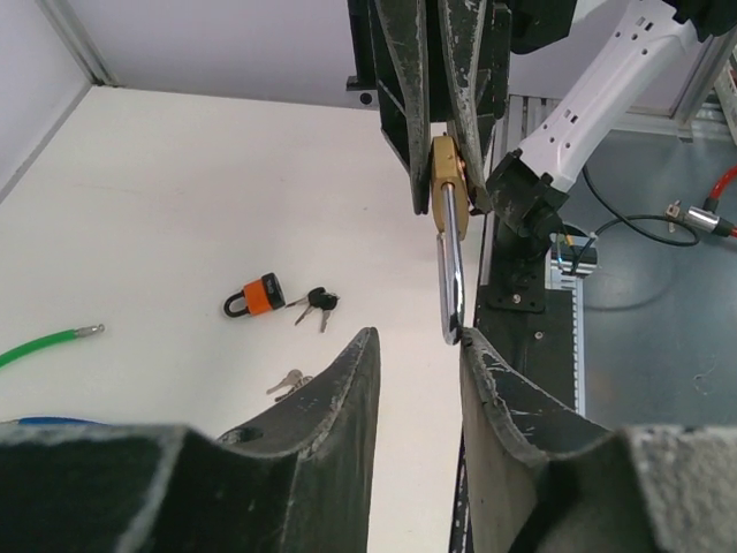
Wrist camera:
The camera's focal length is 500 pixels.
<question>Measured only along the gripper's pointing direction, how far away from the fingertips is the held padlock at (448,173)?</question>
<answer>0.055 m</answer>
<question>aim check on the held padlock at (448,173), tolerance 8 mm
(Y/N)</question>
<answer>N</answer>
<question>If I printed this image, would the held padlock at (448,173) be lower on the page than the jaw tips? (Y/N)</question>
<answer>N</answer>
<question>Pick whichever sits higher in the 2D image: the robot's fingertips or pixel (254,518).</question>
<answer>the robot's fingertips</answer>
